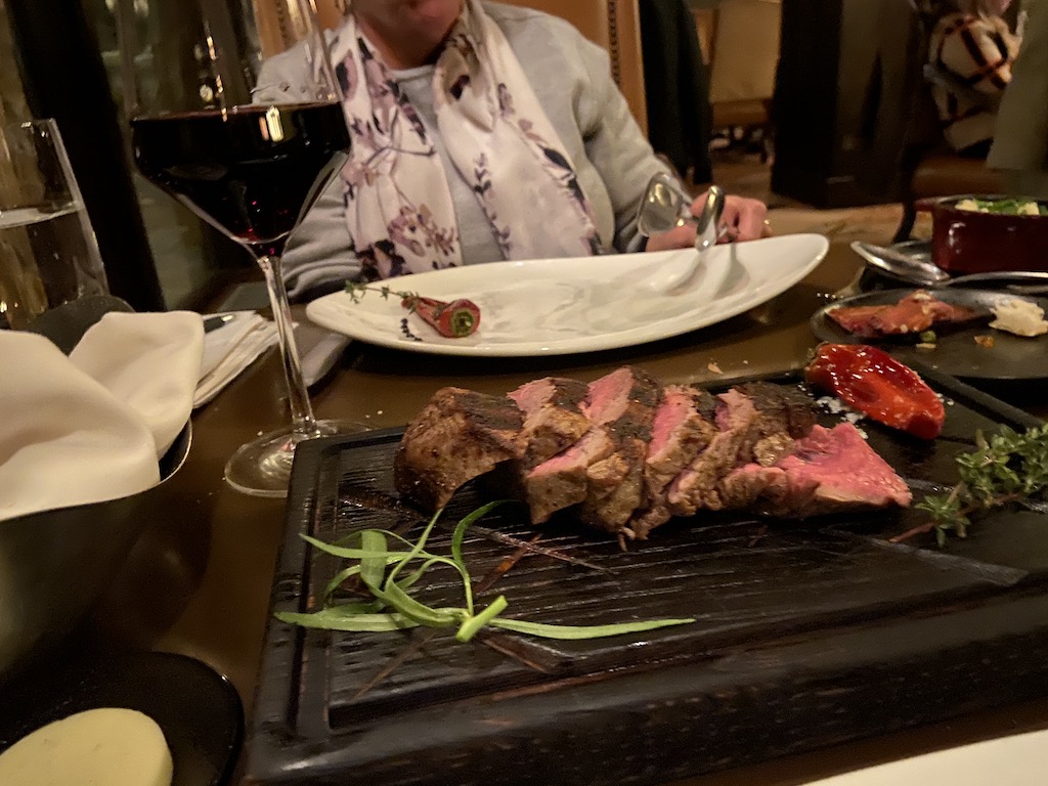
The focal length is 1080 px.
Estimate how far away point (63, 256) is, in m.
0.55
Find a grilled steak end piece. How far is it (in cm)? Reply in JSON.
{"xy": [455, 444], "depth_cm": 38.7}
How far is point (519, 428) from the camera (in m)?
0.40
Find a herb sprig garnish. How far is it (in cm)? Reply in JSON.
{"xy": [413, 613], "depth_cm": 32.6}
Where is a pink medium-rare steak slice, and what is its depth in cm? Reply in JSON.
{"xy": [820, 478], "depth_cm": 36.4}
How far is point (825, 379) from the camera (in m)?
0.46
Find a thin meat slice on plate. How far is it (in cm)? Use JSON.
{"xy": [902, 316], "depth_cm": 53.8}
